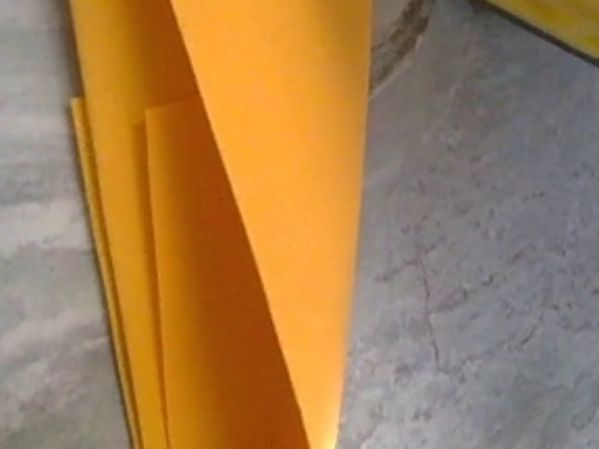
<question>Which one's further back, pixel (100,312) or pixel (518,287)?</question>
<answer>pixel (518,287)</answer>
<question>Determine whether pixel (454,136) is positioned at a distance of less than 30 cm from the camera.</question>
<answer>yes</answer>
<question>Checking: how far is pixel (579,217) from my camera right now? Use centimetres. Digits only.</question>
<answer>16.5</answer>
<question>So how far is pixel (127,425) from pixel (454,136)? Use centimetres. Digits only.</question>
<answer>6.9</answer>
